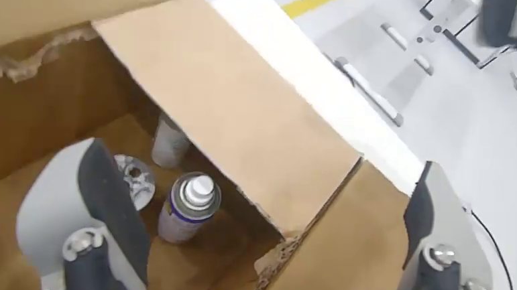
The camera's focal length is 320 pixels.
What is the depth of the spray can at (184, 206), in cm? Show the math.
True span ≈ 4.2 cm
Edges: (166, 198), (209, 219)
Apparent span = √((209 - 166)² + (219 - 198)²) = 48 px
Distance from the camera = focal length × true span / apparent span = 320 × 4.2 / 48 = 28.0 cm
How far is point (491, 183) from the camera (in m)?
1.848
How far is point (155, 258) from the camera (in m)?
0.329
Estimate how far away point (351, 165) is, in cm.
30.0
